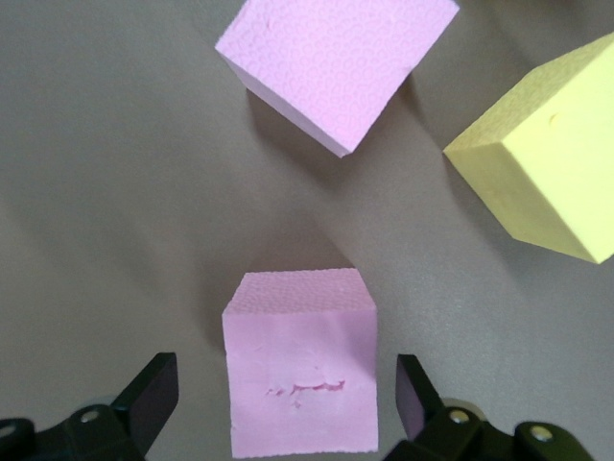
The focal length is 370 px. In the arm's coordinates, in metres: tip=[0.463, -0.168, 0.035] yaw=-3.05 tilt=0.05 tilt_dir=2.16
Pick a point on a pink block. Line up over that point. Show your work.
Pink block: at (299, 364)
Spot straight below the gripper: (286, 375)
Error right in the picture ~ 0.006 m
Error up in the picture ~ 0.014 m
Picture right, in the arm's axes = (cos(yaw), sin(yaw)) = (cos(-3.05), sin(-3.05)) = (-0.996, -0.091)
Picture up, in the arm's axes = (-sin(yaw), cos(yaw)) = (0.091, -0.996)
Move = error right * picture right + error up * picture up = 0.006 * (-0.996, -0.091) + 0.014 * (0.091, -0.996) = (-0.005, -0.014) m
Target = tip + move = (0.463, -0.168) + (-0.005, -0.014) = (0.458, -0.182) m
Distance to move = sqrt((-0.005)**2 + (-0.014)**2) = 0.015 m
Lined up before moving (within 0.02 m)? 0.015 < 0.02, so yes
